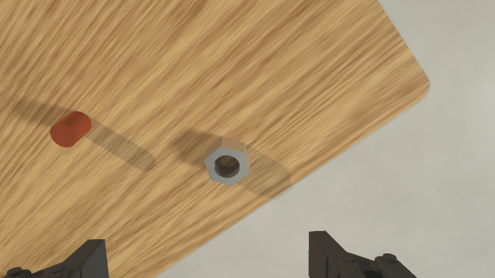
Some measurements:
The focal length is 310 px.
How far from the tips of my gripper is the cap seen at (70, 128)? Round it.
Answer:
around 0.15 m
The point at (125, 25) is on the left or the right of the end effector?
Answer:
left
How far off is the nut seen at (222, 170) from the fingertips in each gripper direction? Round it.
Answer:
0.01 m to the right; 0.01 m up; 0.11 m forward
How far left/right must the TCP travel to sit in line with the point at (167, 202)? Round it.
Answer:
0.04 m to the left
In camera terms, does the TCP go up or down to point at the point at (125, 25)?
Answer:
up
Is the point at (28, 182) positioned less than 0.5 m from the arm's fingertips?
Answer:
yep
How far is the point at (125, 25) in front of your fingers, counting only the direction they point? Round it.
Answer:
around 0.09 m
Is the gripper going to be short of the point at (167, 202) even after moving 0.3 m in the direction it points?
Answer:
nope
